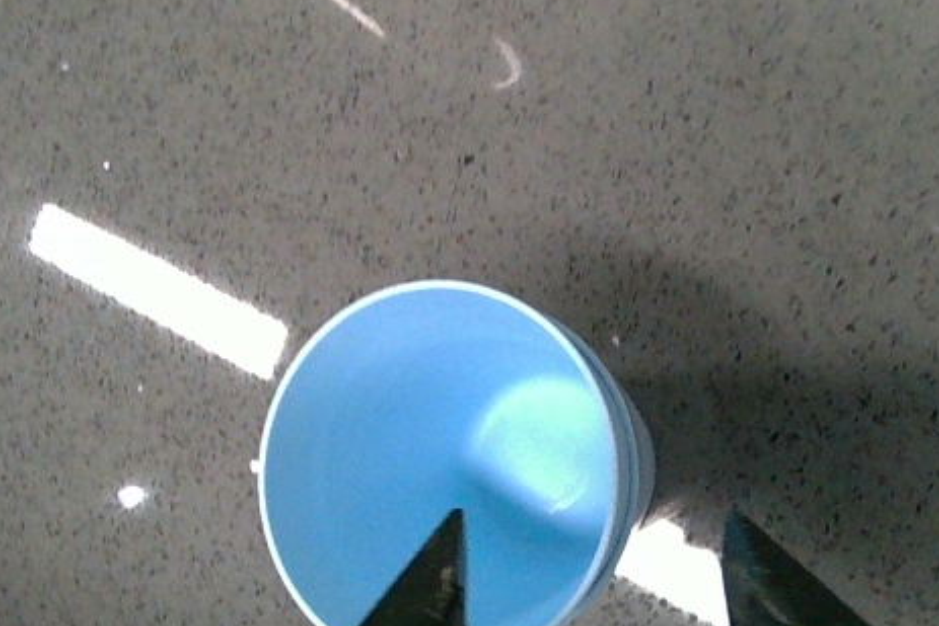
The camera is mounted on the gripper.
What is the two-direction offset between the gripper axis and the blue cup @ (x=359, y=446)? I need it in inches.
Left by 1.8in, down by 2.0in.
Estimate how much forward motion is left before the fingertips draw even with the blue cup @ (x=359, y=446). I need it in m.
~0.084m.
